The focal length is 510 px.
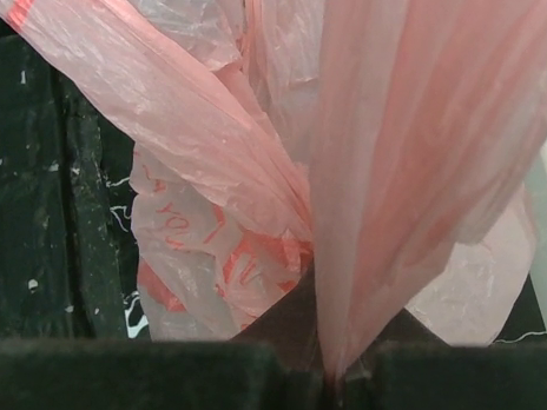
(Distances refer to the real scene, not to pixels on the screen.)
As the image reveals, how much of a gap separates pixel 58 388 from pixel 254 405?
0.49 inches

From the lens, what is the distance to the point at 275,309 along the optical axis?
97 mm

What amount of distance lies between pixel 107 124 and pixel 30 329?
5.51 inches

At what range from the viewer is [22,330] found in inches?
13.32

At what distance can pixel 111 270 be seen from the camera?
34.1cm

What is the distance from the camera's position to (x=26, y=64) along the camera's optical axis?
0.392 metres

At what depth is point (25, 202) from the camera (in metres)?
0.362

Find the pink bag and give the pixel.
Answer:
(413, 78)

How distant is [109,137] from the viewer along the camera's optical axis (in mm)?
366

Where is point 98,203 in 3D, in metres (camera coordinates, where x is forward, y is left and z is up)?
(0.355, 0.113, 0.002)

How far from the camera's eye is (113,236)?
34.7 centimetres

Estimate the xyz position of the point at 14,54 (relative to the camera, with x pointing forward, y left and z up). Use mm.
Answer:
(396, 186, 110)

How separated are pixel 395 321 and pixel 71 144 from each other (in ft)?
1.080

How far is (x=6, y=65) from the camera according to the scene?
0.393 metres

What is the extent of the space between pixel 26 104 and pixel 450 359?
0.403m
